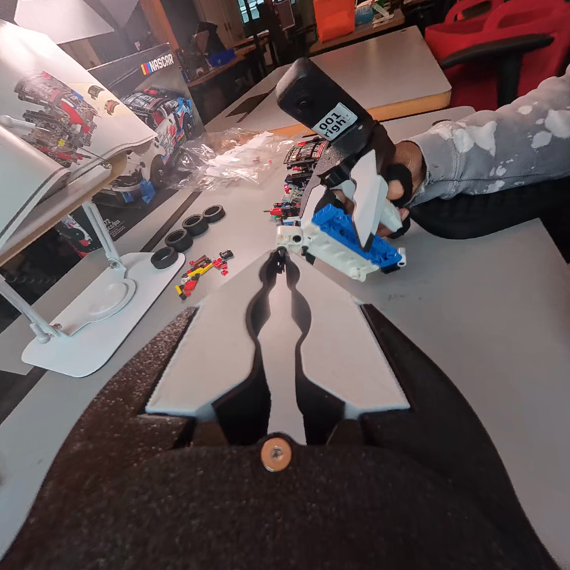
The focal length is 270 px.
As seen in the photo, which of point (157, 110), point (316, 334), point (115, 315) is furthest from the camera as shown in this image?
point (157, 110)

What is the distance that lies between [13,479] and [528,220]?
603 mm

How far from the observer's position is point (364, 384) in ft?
0.23

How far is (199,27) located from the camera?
2785mm

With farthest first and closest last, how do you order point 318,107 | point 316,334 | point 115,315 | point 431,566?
1. point 115,315
2. point 318,107
3. point 316,334
4. point 431,566

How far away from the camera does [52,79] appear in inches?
13.44

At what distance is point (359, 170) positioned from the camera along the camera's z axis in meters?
0.24

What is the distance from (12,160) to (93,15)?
1.658 feet

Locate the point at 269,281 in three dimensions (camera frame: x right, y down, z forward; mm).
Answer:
(-6, -2, 109)

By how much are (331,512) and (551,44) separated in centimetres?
119.1

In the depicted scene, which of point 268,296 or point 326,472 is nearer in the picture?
point 326,472

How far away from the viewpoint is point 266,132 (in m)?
0.71

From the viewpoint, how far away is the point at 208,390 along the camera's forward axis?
6.8 centimetres

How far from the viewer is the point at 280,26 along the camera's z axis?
2.66m

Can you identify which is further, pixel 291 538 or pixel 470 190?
pixel 470 190

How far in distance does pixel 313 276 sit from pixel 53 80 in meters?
0.46

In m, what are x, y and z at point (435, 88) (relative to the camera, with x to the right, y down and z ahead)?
(0.342, -0.447, 0.598)

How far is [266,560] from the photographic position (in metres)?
0.04

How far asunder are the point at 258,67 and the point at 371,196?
471.7 cm

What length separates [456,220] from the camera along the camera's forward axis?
0.31 metres

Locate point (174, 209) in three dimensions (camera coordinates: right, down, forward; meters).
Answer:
(-0.251, -0.174, 0.613)

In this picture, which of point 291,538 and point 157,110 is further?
point 157,110
